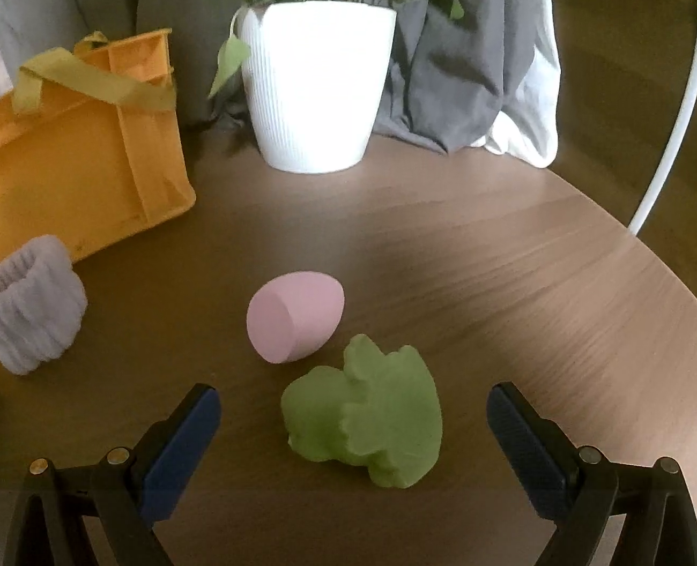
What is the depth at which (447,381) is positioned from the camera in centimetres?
15.0

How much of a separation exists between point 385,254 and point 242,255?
92 millimetres

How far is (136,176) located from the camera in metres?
0.180

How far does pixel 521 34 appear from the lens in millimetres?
251

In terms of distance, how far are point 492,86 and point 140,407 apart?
0.405 m

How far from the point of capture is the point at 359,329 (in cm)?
16.9

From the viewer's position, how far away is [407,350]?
0.126 metres

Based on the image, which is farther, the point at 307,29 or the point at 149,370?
the point at 307,29

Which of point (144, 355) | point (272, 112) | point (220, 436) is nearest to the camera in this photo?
point (220, 436)

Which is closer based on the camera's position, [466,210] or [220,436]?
[220,436]

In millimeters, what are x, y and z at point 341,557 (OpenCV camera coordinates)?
(-3, 102, 92)

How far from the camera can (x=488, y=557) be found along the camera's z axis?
0.089 m

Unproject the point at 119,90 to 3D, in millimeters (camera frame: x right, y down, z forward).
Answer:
(-129, -109, 129)

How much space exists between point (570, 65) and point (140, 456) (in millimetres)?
491

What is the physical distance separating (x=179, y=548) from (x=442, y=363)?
0.488ft

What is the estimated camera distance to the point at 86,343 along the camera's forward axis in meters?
0.145

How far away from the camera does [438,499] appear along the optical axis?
0.110m

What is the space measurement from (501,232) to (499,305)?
0.273ft

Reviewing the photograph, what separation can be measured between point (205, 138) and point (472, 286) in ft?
1.122

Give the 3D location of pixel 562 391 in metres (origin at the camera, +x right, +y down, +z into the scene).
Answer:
(0.116, 0.059, 0.145)

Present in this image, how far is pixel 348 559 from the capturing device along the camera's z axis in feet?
0.299

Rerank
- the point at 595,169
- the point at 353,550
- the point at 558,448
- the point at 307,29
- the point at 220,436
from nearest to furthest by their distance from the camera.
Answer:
the point at 558,448 < the point at 353,550 < the point at 220,436 < the point at 307,29 < the point at 595,169

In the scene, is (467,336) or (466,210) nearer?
(467,336)
